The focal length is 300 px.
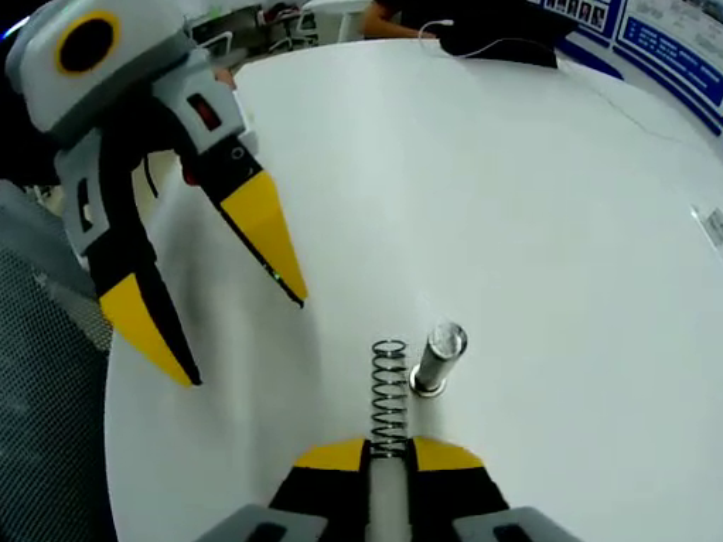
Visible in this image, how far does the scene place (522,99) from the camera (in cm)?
27.8

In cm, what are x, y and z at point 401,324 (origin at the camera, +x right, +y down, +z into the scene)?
(1.9, 2.6, 14.3)

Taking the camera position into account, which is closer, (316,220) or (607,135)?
(316,220)

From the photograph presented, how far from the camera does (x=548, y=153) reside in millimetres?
215

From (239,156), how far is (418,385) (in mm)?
119

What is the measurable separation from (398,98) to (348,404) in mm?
288

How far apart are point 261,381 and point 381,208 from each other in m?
0.12

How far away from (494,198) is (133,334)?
0.21 metres

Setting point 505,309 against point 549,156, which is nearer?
point 505,309

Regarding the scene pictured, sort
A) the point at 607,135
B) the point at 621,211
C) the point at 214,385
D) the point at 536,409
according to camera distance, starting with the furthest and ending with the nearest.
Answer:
the point at 607,135
the point at 621,211
the point at 214,385
the point at 536,409

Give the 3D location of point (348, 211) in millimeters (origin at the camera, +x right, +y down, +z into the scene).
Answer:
(-8, -38, 187)

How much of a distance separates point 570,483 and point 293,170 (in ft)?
0.87

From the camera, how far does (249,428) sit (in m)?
0.12

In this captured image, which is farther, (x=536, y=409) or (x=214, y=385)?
(x=214, y=385)

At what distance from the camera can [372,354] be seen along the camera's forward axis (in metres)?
0.14

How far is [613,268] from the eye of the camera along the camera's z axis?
5.81 inches

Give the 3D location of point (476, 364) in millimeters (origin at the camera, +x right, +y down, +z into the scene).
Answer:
(54, 44, 128)

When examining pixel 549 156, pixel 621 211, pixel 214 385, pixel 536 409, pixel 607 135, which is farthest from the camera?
pixel 607 135

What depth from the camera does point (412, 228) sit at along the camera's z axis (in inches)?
6.89

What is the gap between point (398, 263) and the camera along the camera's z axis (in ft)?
0.53

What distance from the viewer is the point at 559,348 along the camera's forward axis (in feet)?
0.41

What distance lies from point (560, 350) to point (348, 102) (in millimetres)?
289

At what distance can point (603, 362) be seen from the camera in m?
0.12
